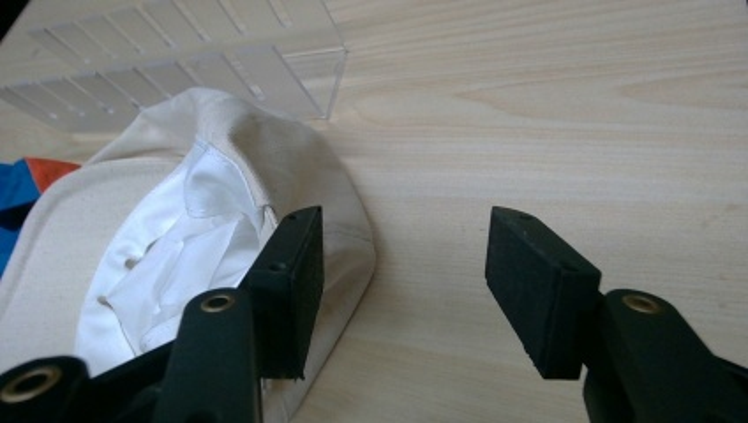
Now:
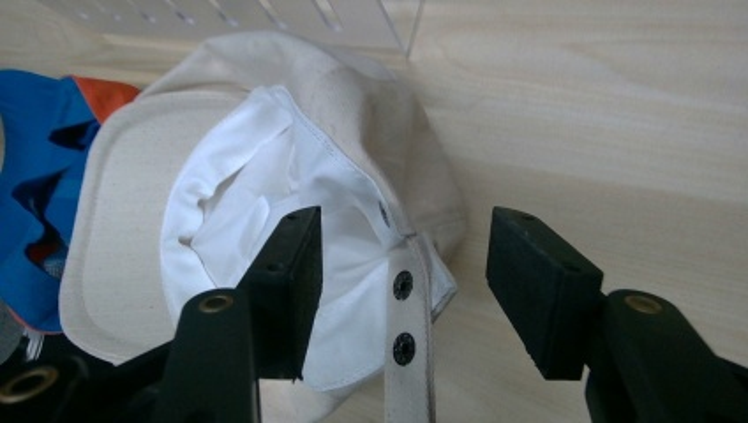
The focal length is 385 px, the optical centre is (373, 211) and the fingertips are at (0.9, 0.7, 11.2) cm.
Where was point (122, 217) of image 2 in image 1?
[47, 286]
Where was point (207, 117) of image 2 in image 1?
[144, 182]
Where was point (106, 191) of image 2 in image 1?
[35, 260]
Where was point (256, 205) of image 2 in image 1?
[173, 250]
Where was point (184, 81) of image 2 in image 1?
[124, 150]
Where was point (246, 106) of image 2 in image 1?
[180, 169]
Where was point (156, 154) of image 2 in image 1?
[91, 221]
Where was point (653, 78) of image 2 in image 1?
[529, 110]
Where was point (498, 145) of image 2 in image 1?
[407, 180]
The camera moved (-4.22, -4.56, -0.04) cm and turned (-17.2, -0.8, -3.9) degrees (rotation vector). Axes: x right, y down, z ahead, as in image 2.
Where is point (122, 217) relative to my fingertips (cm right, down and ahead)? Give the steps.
Same point in image 1: (47, 286)
Lens distortion: small
With the camera's turn undone = (47, 286) rotated by (17.2, 0.8, 3.9) degrees = (57, 147)
Shift in y = 147 - 217 = -70 px
Pixels from centre = 147 - 211 = -64 px
Depth = (focal length × move down - pixels from centre × move ahead) / shift = (385 × (-4.56) - (-64) × (-0.04)) / (-70) = (-1755.6 - 2.56) / (-70) = -1758.16 / (-70) = 25.1 cm
Right of the camera = (x - centre x) × depth / focal length = (122 - 373) × 25.1 / 385 = -16.4 cm
Down from the camera = (y - centre y) × depth / focal length = (217 - 211) × 25.1 / 385 = 0.4 cm
Offset = (right, down, depth) - fingertips = (-16.4, 0.4, 25.1) - (0.9, 0.7, 11.2) = (-17.3, -0.3, 13.9) cm
Between the fingers? no
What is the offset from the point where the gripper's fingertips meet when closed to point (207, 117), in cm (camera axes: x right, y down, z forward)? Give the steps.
Same point in image 1: (144, 182)
Lens distortion: small
With the camera's turn undone = (144, 182) rotated by (17.2, 0.8, 3.9) degrees = (141, 43)
Shift in y = 43 - 117 = -74 px
Pixels from centre = 43 - 211 = -168 px
Depth = (focal length × move down - pixels from centre × move ahead) / shift = (385 × (-4.56) - (-168) × (-0.04)) / (-74) = (-1755.6 - 6.72) / (-74) = -1762.32 / (-74) = 23.8 cm
Right of the camera = (x - centre x) × depth / focal length = (207 - 373) × 23.8 / 385 = -10.3 cm
Down from the camera = (y - centre y) × depth / focal length = (117 - 211) × 23.8 / 385 = -5.8 cm
Offset = (right, down, depth) - fingertips = (-10.3, -5.8, 23.8) - (0.9, 0.7, 11.2) = (-11.2, -6.5, 12.6) cm
Between the fingers? no
